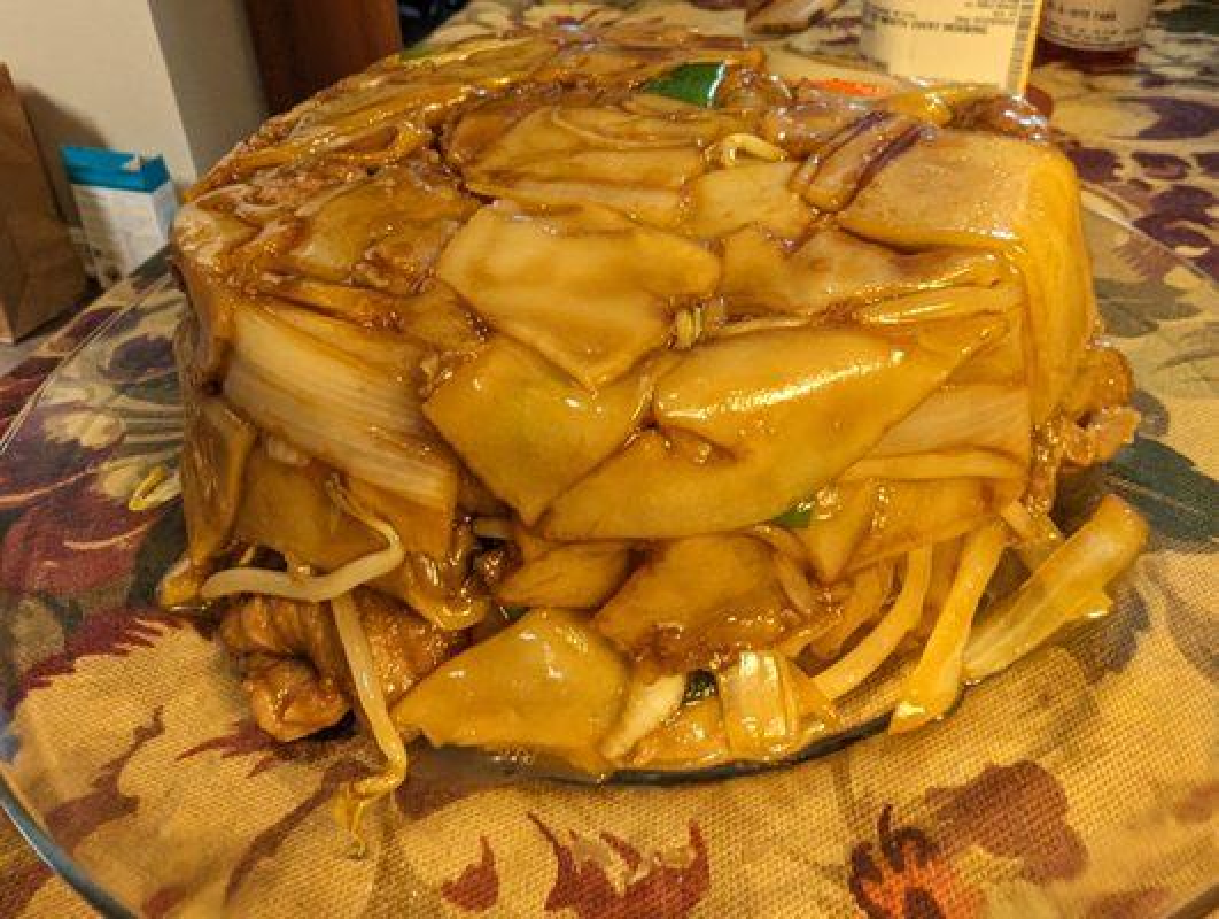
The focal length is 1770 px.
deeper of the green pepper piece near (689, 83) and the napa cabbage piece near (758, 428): green pepper piece
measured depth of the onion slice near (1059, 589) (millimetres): 341
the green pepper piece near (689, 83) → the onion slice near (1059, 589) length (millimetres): 126
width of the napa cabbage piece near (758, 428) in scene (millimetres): 30
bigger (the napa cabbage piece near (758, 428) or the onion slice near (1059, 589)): napa cabbage piece
